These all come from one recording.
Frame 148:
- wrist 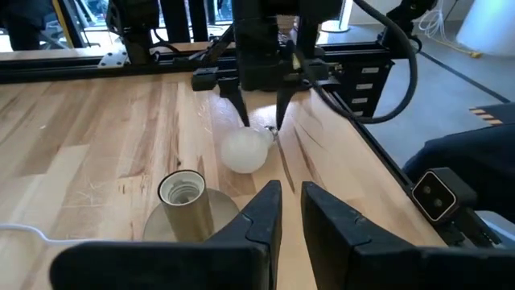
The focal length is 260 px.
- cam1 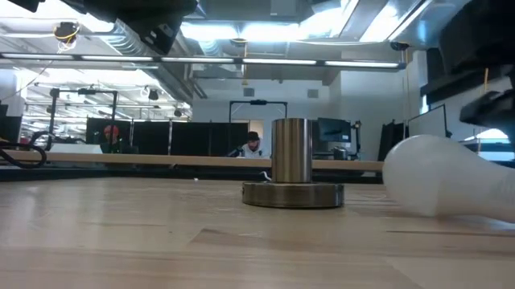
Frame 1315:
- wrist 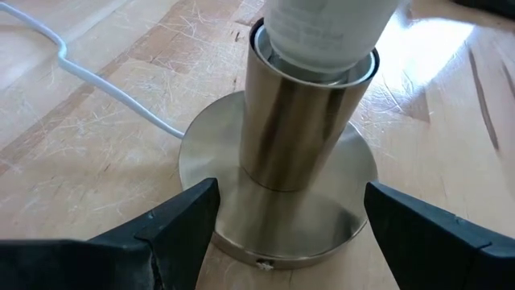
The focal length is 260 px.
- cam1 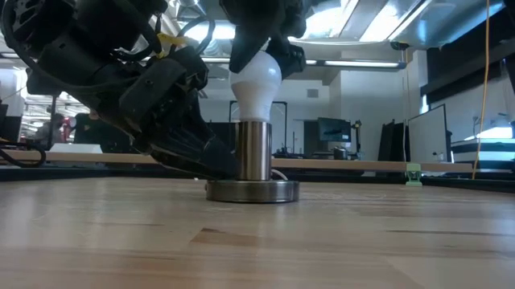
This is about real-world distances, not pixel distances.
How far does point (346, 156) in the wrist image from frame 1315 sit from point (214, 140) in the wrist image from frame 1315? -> 71 mm
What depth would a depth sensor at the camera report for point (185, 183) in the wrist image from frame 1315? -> 116 mm
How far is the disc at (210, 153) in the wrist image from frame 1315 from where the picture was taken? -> 129 mm
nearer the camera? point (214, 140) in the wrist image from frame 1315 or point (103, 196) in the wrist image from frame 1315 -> point (103, 196) in the wrist image from frame 1315
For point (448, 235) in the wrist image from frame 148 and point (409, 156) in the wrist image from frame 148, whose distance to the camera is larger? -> point (409, 156) in the wrist image from frame 148
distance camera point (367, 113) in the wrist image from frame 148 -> 755 mm
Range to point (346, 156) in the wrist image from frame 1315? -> 140 mm
